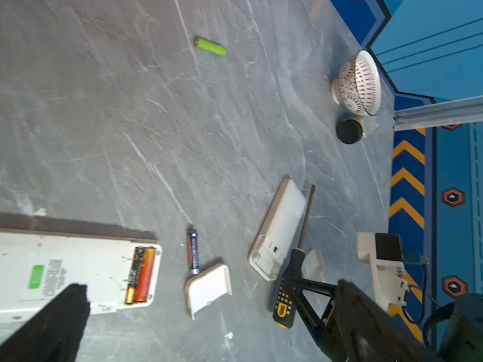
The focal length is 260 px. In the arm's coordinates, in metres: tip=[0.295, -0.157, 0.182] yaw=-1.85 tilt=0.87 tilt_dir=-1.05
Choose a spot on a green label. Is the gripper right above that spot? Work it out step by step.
Green label: pixel (37, 271)
Spot straight below the gripper: (88, 235)
Error right in the image ≈ -0.034 m
Error up in the image ≈ -0.019 m
Image right, in the arm's axes = (cos(yaw), sin(yaw)) = (cos(-1.85), sin(-1.85)) = (-0.276, -0.961)
Image up, in the arm's axes = (-sin(yaw), cos(yaw)) = (0.961, -0.276)
Move = error right × image right + error up × image up = -0.034 × (-0.276, -0.961) + (-0.019) × (0.961, -0.276) = (-0.009, 0.038) m
Target = tip + move = (0.295, -0.157) + (-0.009, 0.038) = (0.286, -0.119) m
Length of the move = √((-0.009)² + 0.038²) = 0.039 m
Lined up (within 0.02 m)? 0.039 ≥ 0.02, so no
